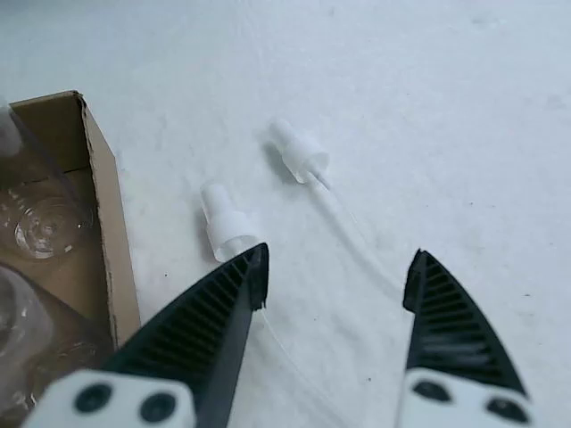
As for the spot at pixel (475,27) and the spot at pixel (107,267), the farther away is the spot at pixel (475,27).
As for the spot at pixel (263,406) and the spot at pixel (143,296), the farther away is the spot at pixel (143,296).
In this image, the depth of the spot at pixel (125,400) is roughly 7.2 cm.
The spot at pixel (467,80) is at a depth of 32.1 cm.
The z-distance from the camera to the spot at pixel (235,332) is 10.7 cm.
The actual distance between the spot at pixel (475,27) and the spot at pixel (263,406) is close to 36.6 cm.
